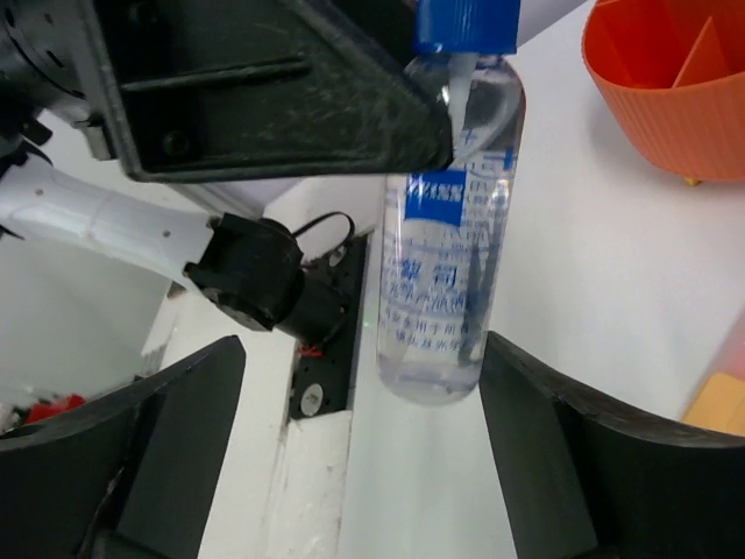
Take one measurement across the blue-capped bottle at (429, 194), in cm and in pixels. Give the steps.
Real size ≈ 2.8 cm
Edges: (386, 187), (508, 208)
Size in pixels = √((508 - 386)² + (208 - 187)²) = 124 px
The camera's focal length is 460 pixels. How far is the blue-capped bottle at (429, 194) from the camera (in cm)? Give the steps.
Depth = focal length × real size / size in pixels = 460 × 2.8 / 124 = 10.4 cm
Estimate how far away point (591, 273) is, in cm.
30.0
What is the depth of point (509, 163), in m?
0.101
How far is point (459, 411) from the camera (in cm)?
32.1
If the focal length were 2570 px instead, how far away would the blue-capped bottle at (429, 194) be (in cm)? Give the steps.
Depth = focal length × real size / size in pixels = 2570 × 2.8 / 124 = 58.0 cm
